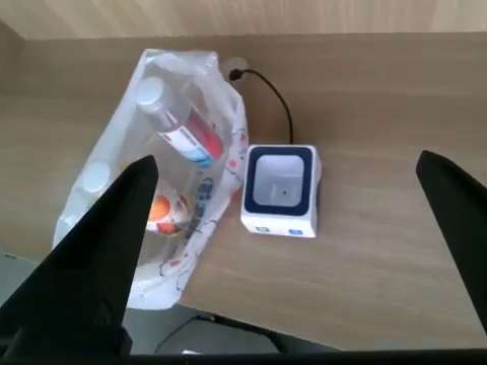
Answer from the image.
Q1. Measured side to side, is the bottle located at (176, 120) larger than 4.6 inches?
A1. No

